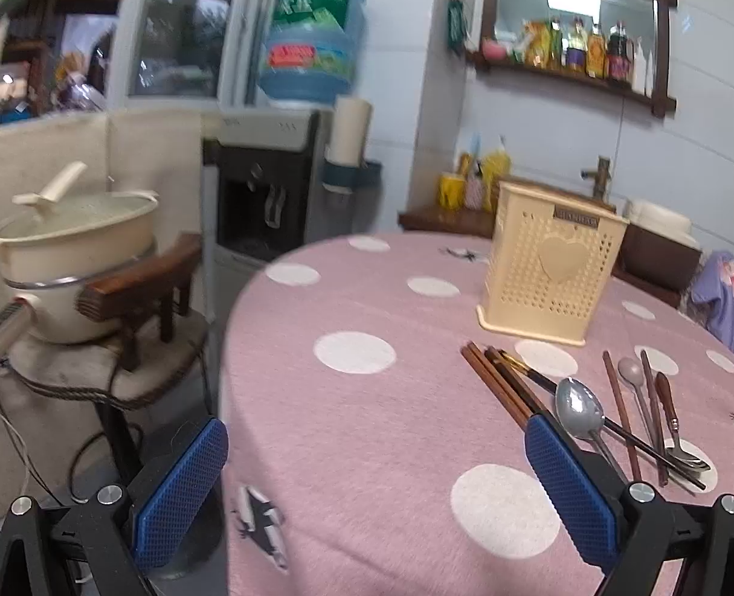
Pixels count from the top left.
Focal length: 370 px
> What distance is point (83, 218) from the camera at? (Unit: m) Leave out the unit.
0.514
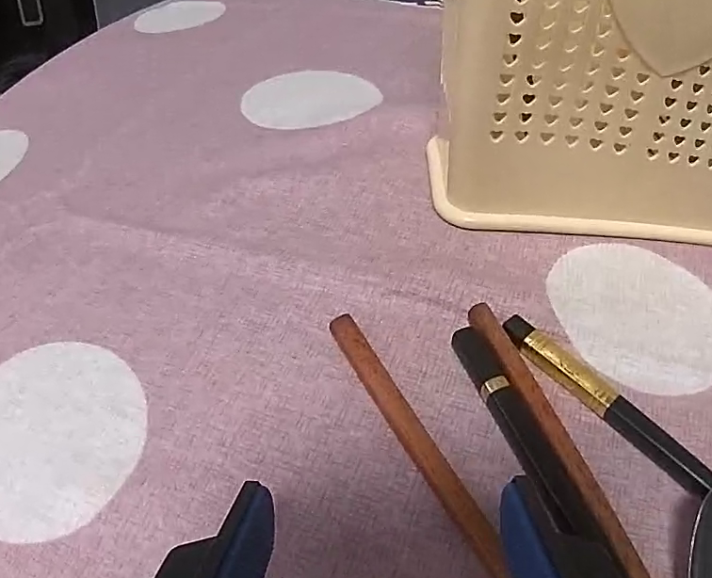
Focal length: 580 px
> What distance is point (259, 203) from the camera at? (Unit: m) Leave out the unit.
0.218
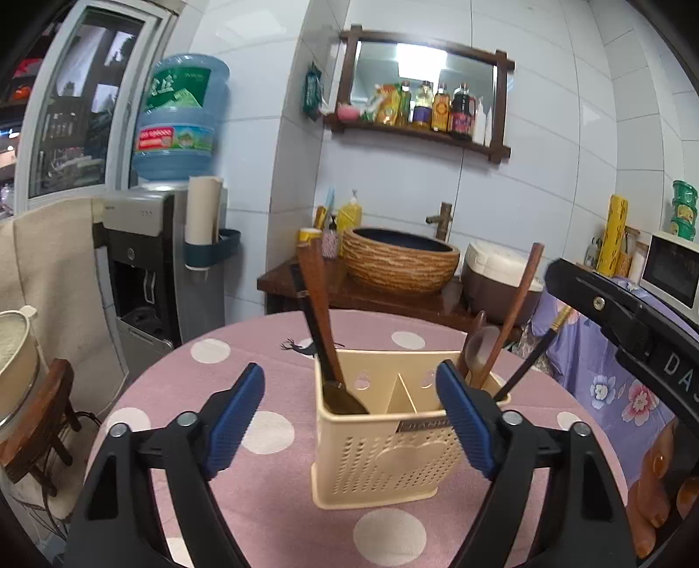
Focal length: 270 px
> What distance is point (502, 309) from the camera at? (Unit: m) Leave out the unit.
0.634
